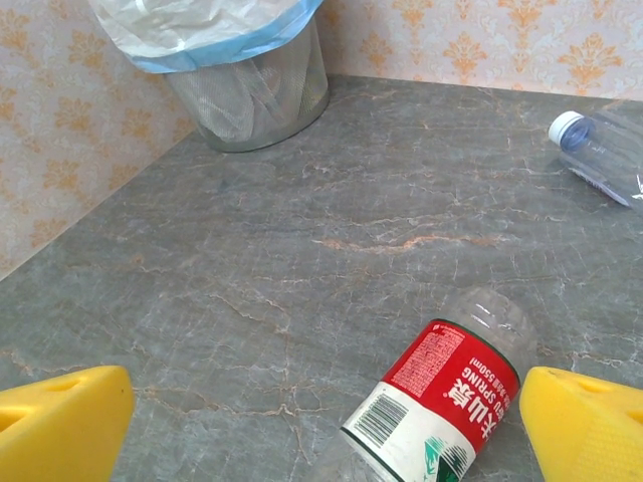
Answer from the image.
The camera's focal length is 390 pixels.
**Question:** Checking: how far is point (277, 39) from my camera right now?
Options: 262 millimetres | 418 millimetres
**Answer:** 418 millimetres

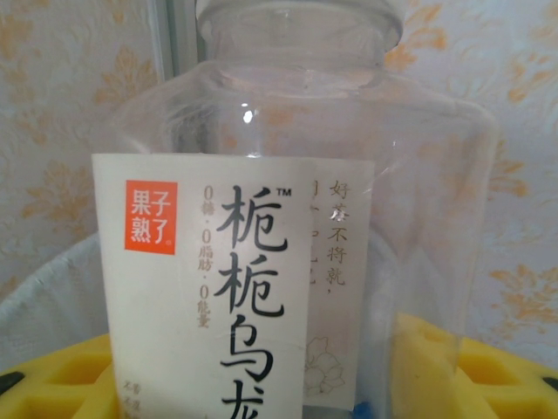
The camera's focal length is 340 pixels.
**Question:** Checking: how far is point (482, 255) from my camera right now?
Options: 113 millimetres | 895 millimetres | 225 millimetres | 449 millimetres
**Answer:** 225 millimetres

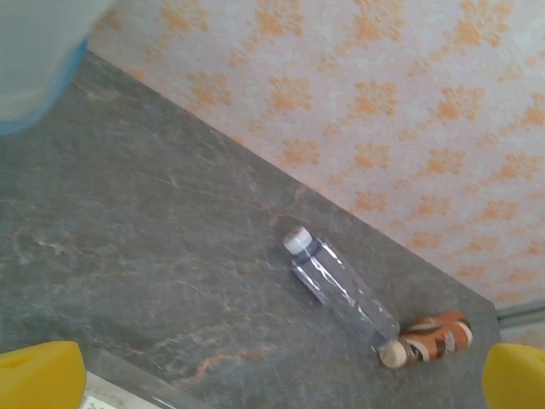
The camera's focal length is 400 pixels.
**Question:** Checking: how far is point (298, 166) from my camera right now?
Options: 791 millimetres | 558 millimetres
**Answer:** 558 millimetres

